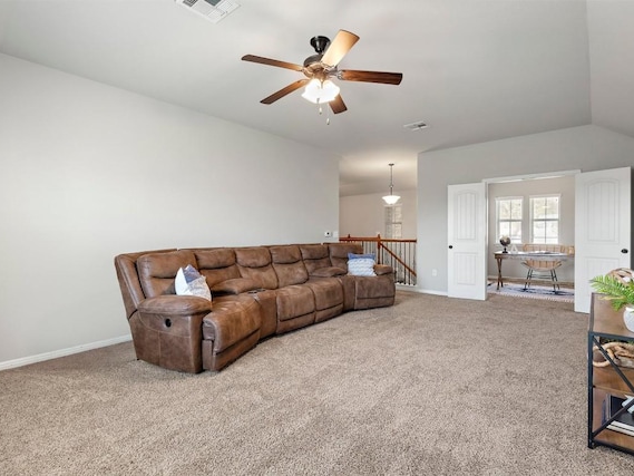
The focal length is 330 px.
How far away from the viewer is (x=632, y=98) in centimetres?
333

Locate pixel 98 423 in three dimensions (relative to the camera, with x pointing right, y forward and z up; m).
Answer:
(-1.29, 1.96, -1.09)

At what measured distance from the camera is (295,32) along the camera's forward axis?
257 centimetres

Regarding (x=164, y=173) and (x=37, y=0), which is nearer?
(x=37, y=0)

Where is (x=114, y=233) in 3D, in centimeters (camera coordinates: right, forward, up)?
(-214, 351, 5)

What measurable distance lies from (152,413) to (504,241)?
7450 millimetres

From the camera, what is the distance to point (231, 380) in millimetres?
2532

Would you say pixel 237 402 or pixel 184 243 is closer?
pixel 237 402

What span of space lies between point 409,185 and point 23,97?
8.81 m

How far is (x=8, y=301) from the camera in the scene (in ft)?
9.36

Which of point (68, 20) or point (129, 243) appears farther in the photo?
point (129, 243)

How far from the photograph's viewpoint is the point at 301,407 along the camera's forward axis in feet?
7.01

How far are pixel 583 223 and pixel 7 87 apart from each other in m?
6.75

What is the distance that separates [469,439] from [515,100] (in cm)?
368

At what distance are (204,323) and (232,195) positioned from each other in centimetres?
239

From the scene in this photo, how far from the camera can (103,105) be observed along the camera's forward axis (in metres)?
3.41

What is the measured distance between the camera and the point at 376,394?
231 cm

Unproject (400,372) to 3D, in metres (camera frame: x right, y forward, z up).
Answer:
(0.66, 2.66, -1.07)

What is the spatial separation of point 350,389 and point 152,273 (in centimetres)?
201

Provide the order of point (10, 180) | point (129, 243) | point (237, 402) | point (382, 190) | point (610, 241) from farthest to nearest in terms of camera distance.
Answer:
point (382, 190), point (610, 241), point (129, 243), point (10, 180), point (237, 402)

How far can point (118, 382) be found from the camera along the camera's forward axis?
251 centimetres

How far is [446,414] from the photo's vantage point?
2.05 meters

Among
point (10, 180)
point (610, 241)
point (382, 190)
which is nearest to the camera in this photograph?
point (10, 180)
